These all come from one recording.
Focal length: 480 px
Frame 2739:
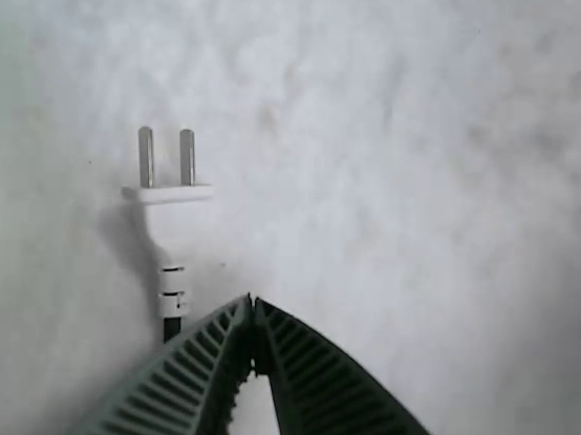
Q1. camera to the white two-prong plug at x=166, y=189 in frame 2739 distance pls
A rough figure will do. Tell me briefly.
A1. It's roughly 12 centimeters from the lens.

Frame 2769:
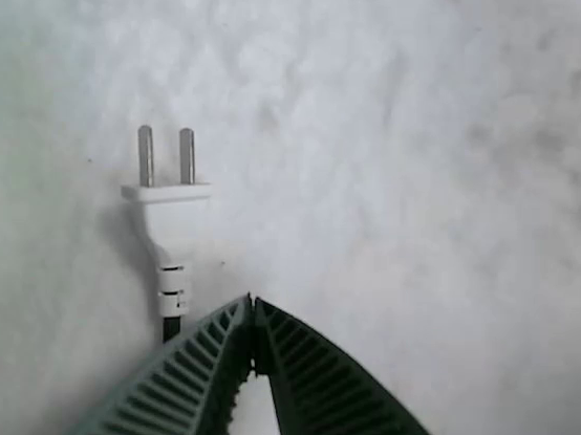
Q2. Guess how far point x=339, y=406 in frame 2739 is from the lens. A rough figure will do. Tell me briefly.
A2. Maybe 9 centimeters.

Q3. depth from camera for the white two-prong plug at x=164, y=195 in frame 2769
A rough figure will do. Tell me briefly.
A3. I'd say 12 centimeters.

